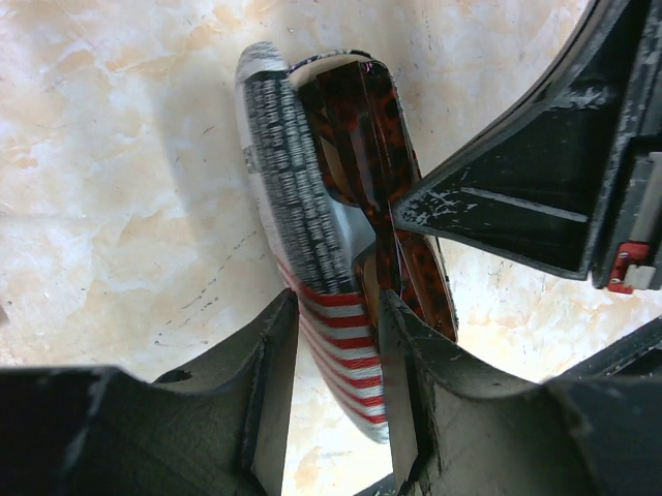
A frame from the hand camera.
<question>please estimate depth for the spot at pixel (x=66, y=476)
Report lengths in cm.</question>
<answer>3.0 centimetres.</answer>
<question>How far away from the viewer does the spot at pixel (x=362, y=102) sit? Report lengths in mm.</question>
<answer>172 millimetres.</answer>
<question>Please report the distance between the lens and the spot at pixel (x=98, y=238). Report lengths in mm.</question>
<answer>170 millimetres.</answer>
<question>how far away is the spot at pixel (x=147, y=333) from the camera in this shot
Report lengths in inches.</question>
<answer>7.1 inches.</answer>
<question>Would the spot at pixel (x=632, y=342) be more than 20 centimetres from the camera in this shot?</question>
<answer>Yes.</answer>
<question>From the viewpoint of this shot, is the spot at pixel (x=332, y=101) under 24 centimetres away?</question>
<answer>Yes.</answer>
